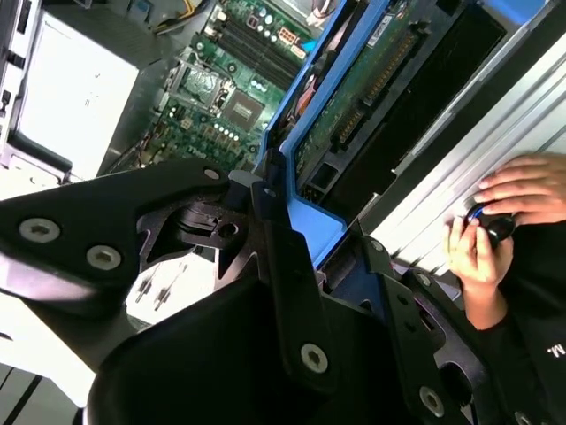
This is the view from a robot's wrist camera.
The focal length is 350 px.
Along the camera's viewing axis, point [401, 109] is 0.124 m out.
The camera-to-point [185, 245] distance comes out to 0.107 m.
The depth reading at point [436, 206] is 0.529 m.
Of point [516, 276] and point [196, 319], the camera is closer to point [196, 319].
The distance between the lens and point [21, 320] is 0.064 m.
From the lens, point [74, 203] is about 0.075 m away.
